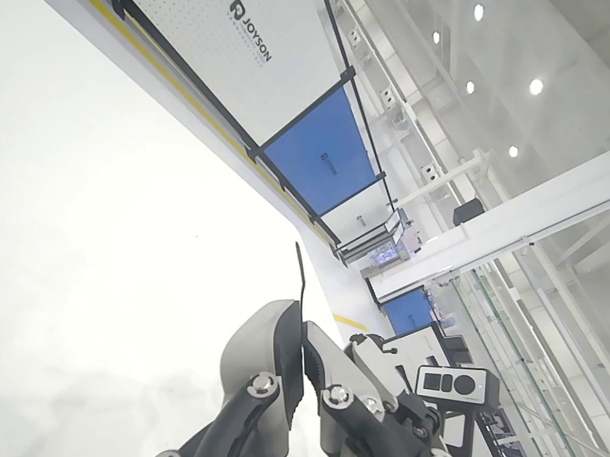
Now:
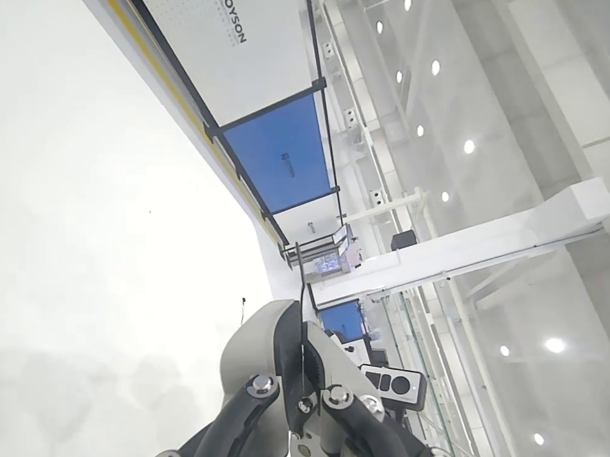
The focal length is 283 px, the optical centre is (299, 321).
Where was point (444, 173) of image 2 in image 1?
[508, 125]
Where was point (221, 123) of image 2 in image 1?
[260, 143]
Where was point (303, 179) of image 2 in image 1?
[346, 174]
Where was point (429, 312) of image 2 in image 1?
[512, 286]
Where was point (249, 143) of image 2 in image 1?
[289, 154]
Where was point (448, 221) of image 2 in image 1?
[522, 178]
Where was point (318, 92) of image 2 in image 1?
[347, 83]
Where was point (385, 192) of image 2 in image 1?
[439, 165]
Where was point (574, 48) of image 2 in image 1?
out of view
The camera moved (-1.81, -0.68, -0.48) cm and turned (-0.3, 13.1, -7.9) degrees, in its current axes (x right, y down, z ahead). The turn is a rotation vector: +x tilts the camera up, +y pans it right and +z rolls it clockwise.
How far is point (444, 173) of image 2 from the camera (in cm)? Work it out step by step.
Match in image 1: (508, 125)
Lens distortion: small
Corrected for the turn = (508, 125) rotated by (0.3, -13.1, 7.9) degrees = (442, 171)
Disparity in x = 442 − 444 = -2 px, too small to triangulate
Depth ≈ 411.1 cm
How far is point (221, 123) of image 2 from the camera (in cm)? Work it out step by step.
Match in image 1: (260, 143)
Lens distortion: small
Corrected for the turn = (260, 143) rotated by (0.3, -13.1, 7.9) degrees = (218, 124)
Disparity in x = 218 − 221 = -3 px, too small to triangulate
Depth ≈ 220.8 cm
